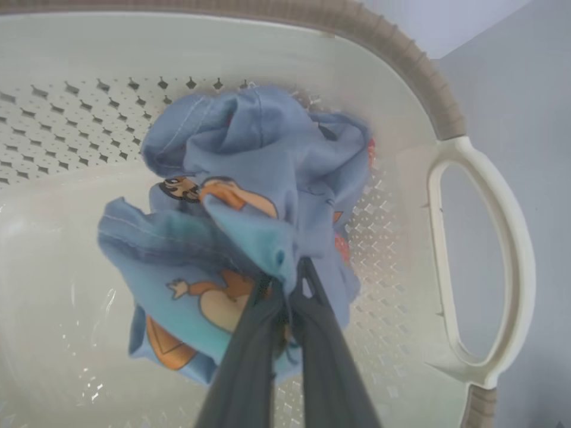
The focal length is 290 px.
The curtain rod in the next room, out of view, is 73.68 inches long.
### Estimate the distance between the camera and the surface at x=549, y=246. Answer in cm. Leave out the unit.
35.1

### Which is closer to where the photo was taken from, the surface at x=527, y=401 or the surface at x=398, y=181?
surface at x=398, y=181

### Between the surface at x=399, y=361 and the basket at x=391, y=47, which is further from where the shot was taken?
surface at x=399, y=361

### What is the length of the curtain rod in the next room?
73.68 inches

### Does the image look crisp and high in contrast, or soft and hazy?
It looks soft and hazy, with low contrast.

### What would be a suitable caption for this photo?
A gripper reaches for a crumpled blue printed cloth in a pale laundry basket.

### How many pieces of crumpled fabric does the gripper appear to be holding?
It appears to be holding one piece of crumpled fabric.

